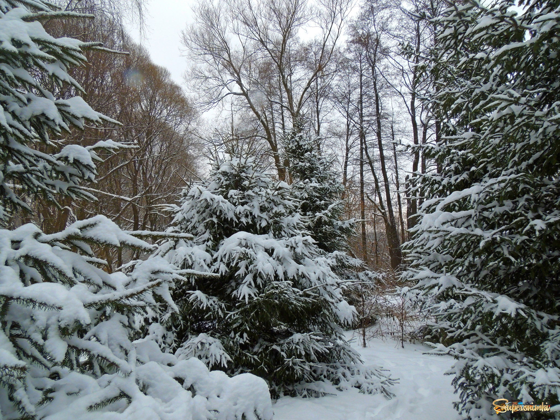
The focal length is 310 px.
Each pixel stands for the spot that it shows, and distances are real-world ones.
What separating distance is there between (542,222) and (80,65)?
376cm

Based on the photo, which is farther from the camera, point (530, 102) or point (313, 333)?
point (313, 333)

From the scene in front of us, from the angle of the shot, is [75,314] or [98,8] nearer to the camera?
[75,314]

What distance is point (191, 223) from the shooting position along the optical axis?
4.36m

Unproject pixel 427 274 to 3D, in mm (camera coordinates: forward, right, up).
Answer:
(3422, 1629, -709)

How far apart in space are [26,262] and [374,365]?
16.9 feet

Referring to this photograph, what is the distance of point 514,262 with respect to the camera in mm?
3045

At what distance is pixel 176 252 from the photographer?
3795mm

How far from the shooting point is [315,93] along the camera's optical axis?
16.3 m

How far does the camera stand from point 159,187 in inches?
541

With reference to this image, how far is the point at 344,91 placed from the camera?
54.9ft

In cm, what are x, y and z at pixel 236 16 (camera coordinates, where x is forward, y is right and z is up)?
(1441, -201, 896)

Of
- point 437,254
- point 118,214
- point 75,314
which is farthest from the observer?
point 118,214

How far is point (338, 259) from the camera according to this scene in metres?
8.42

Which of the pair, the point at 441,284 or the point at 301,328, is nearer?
the point at 441,284

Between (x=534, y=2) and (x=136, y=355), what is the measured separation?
457 cm

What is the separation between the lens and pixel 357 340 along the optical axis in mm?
8156

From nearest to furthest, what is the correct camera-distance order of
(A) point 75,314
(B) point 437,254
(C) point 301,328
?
(A) point 75,314 → (B) point 437,254 → (C) point 301,328

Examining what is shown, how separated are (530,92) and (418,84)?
302 centimetres

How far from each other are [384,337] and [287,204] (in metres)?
5.98

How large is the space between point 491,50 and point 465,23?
17.6 inches

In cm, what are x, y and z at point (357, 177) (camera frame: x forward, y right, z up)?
(1934, 482, 202)

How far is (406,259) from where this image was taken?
417 cm
